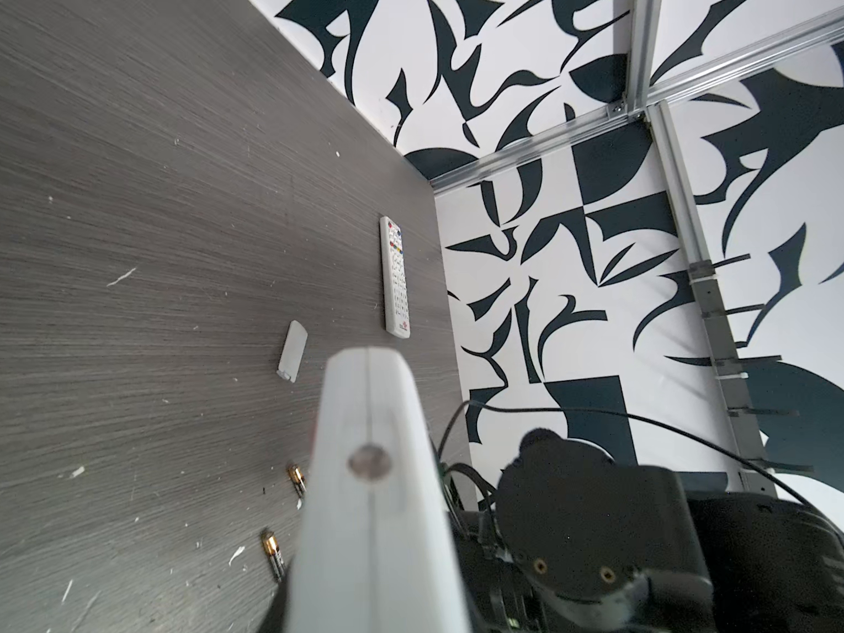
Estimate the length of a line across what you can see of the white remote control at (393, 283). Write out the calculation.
Physical span ≈ 18.5 cm
Opposite edges: (389, 218), (398, 337)
Apparent span = √((398 − 389)² + (337 − 218)²) = 119 px
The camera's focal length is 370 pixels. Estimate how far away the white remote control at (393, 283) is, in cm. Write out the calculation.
Distance from the camera = focal length × physical span / apparent span = 370 × 18.5 / 119 = 57.5 cm
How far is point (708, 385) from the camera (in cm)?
64.5
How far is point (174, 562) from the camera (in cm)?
25.3
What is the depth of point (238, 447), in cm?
31.1
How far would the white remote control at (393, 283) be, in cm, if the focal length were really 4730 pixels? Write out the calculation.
Distance from the camera = focal length × physical span / apparent span = 4730 × 18.5 / 119 = 735.3 cm
